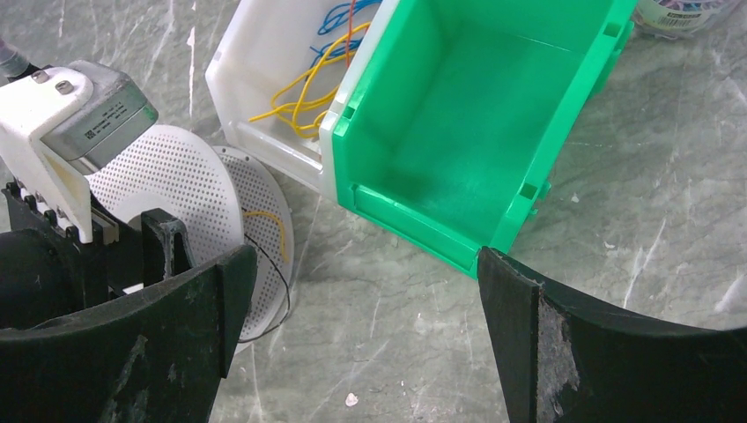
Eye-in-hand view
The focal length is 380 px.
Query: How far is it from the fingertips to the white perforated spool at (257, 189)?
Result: 0.225 meters, roughly.
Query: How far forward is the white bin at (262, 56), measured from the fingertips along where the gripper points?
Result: 0.204 meters more.
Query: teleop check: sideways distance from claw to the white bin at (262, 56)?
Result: Close to 0.088 meters left.
